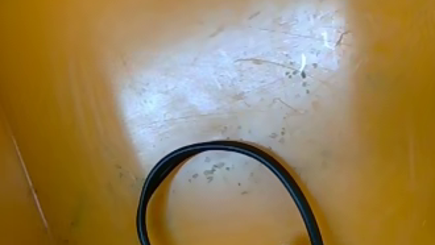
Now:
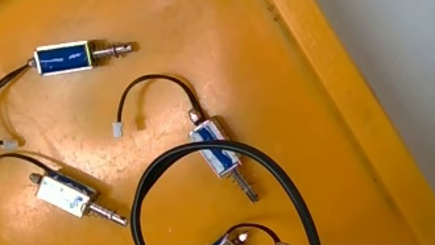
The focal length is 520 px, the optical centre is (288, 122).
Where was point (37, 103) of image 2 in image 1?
out of view
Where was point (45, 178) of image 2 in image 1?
out of view
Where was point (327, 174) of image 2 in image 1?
out of view
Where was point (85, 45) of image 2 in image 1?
out of view
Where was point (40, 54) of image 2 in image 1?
out of view
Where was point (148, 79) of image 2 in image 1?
out of view
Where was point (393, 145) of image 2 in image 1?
out of view
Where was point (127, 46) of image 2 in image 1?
out of view
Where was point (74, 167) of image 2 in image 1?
out of view
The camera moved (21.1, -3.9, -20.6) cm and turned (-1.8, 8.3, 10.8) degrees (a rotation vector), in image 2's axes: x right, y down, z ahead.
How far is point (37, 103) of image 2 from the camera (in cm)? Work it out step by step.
In image 1: out of view, so can't triangulate
Estimated depth ≈ 30.0 cm
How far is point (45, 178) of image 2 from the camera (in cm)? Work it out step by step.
In image 1: out of view, so can't triangulate
Estimated depth ≈ 29.0 cm
